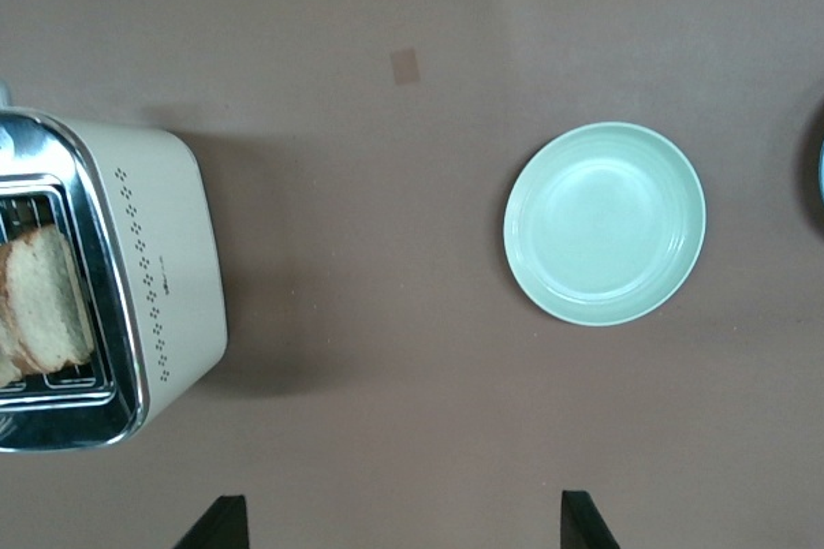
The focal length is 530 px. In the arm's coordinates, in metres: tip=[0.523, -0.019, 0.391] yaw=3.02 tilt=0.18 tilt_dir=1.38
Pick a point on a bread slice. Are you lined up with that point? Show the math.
Bread slice: at (47, 339)
Going straight down, the gripper lands at: (435, 263)
Error right in the image ≈ -0.261 m
Error up in the image ≈ -0.009 m
Image right, in the arm's axes = (cos(yaw), sin(yaw)) = (cos(3.02), sin(3.02)) = (-0.993, 0.121)
Image up, in the arm's axes = (-sin(yaw), cos(yaw)) = (-0.121, -0.993)
Move = error right * image right + error up * image up = -0.261 * (-0.993, 0.121) + (-0.009) * (-0.121, -0.993) = (0.260, -0.023) m
New position = tip + move = (0.523, -0.019) + (0.260, -0.023) = (0.783, -0.042) m
Distance to move = sqrt(0.260^2 + (-0.023)^2) = 0.261 m
Lined up (within 0.02 m)? 0.261 >= 0.02, so no
